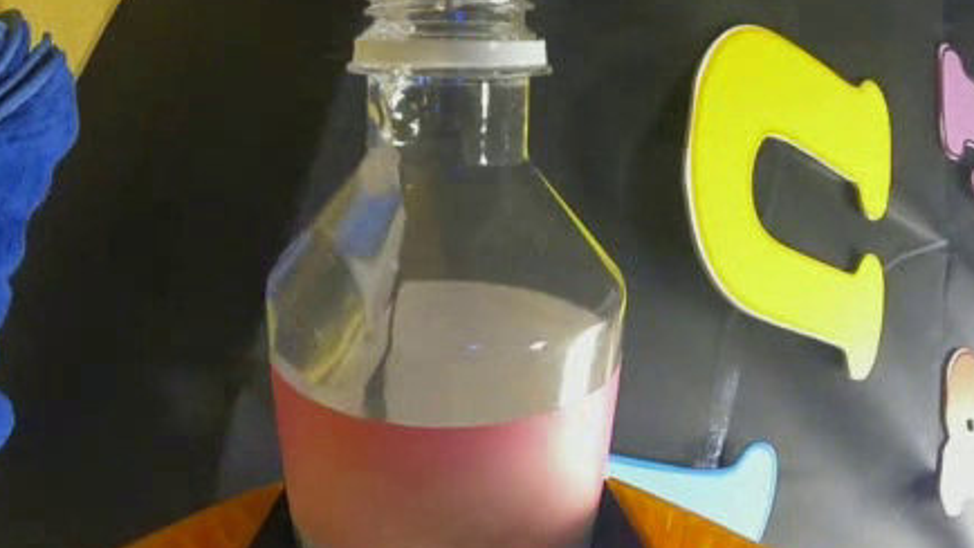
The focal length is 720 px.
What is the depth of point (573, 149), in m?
0.533
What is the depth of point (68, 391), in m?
0.389
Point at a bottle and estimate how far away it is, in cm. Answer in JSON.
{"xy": [445, 286], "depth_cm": 9.9}
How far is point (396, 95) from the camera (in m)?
0.107
